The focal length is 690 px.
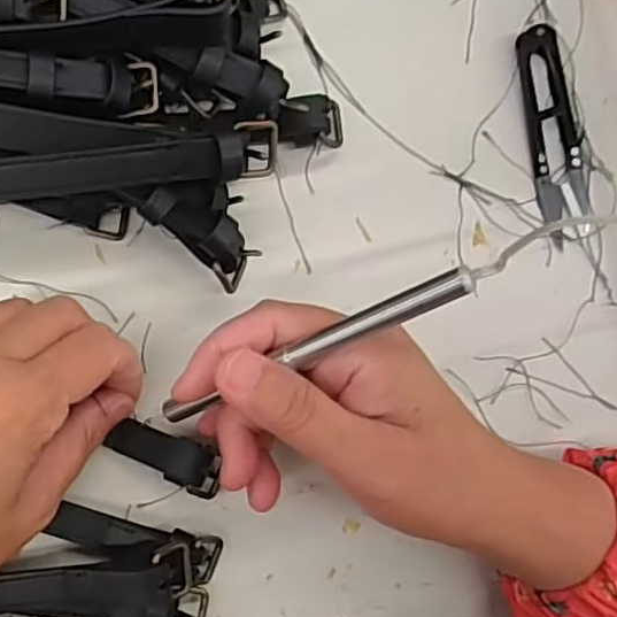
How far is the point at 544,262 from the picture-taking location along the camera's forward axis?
13.88 inches

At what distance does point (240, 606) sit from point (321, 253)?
161 millimetres

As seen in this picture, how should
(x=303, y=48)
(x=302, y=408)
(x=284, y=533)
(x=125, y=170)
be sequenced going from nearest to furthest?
(x=302, y=408) < (x=125, y=170) < (x=284, y=533) < (x=303, y=48)

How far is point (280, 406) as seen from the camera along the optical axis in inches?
9.00

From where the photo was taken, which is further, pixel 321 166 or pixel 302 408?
pixel 321 166

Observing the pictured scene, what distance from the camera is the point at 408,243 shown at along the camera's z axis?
1.102ft

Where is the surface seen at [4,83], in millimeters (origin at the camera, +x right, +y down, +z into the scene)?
(-113, -83, 246)

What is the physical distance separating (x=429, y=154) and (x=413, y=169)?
1.1cm

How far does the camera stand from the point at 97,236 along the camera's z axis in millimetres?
290

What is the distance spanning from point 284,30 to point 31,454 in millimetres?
226

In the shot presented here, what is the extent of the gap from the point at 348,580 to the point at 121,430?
122 millimetres

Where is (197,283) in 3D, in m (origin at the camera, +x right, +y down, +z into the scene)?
(-0.050, -0.010, 0.300)

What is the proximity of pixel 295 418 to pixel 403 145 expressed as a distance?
0.540 feet

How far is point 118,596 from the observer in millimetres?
248

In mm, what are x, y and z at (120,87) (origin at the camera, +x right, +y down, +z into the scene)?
(-73, -84, 261)

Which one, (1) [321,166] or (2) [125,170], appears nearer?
(2) [125,170]

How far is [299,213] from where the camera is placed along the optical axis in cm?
32.1

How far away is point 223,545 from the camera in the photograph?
0.946 ft

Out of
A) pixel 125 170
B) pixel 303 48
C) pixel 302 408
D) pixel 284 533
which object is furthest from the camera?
pixel 303 48

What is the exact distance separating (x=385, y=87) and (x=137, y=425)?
194 millimetres

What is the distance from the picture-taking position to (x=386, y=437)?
0.771 ft

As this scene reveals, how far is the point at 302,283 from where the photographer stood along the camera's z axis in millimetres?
317
